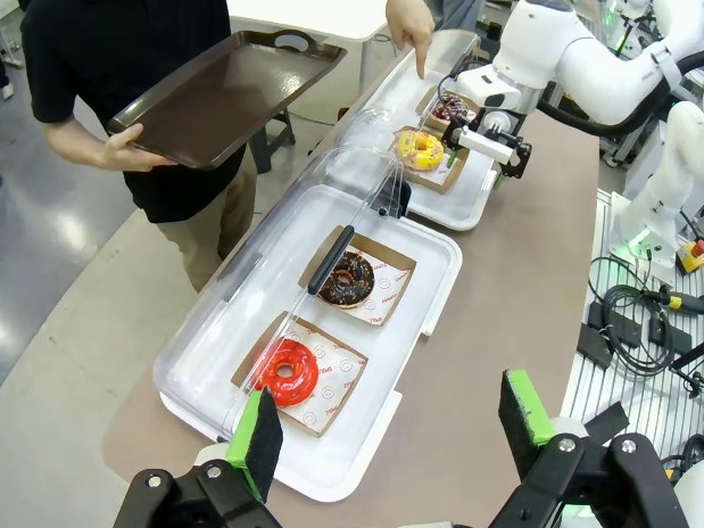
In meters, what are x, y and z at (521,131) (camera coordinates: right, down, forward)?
(0.476, -0.372, 1.053)

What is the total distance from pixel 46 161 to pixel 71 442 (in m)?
1.683

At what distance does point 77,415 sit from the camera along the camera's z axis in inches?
49.65

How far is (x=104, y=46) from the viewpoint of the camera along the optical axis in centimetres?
50.2

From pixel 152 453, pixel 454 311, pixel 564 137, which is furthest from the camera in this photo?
pixel 564 137

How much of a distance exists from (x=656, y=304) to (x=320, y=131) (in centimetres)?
181.5

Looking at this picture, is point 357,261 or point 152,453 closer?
point 152,453

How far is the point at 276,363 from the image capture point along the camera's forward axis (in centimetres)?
55.9

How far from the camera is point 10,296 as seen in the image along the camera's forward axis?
144.7 centimetres

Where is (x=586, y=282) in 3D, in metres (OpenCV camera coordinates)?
(0.492, 0.037, 0.772)

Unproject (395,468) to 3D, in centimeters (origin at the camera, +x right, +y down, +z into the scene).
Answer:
(6.0, 27.8, 51.5)

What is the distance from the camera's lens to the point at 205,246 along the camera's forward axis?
1.004m

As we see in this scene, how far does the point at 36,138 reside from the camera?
2.055 m

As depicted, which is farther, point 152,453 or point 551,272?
point 551,272

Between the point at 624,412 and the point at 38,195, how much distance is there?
2.681 m

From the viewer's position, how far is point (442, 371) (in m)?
0.611

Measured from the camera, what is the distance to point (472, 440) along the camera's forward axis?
0.553m

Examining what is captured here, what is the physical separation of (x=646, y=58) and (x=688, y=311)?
1.009m

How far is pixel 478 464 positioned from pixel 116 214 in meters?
1.920

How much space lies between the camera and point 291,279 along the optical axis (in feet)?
2.171

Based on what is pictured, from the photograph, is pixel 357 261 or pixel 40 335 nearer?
pixel 357 261

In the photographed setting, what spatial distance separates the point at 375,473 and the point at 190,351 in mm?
318

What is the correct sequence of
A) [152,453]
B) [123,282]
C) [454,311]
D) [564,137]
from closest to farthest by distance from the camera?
[152,453] < [454,311] < [564,137] < [123,282]
